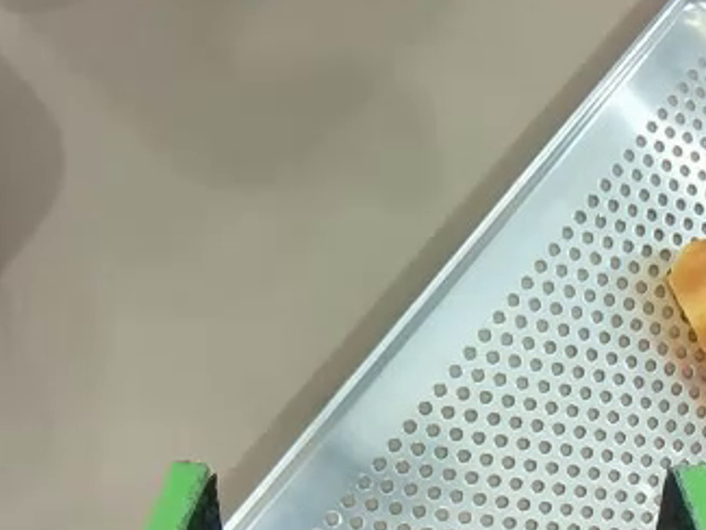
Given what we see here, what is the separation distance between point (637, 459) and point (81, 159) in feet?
0.744

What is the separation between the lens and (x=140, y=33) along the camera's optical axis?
0.892 feet

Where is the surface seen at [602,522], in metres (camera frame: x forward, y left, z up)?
(0.265, -0.089, -0.094)

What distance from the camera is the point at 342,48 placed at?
277 millimetres

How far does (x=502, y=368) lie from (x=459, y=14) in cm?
13.2

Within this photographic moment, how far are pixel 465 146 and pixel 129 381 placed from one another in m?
0.143

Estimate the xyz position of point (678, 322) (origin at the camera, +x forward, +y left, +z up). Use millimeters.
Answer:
(276, -121, -22)

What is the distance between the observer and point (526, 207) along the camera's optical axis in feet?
0.903

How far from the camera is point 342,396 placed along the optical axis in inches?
9.95

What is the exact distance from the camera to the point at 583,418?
10.61 inches

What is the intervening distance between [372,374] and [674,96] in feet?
0.522

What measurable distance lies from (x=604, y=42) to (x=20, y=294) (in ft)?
0.775

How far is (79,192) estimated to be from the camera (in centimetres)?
26.4

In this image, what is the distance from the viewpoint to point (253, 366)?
0.863ft

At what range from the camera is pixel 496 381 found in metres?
0.268

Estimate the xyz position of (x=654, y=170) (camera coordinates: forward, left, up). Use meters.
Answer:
(0.282, -0.114, 0.036)

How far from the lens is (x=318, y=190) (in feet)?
0.890

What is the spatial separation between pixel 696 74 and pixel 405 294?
0.148 meters
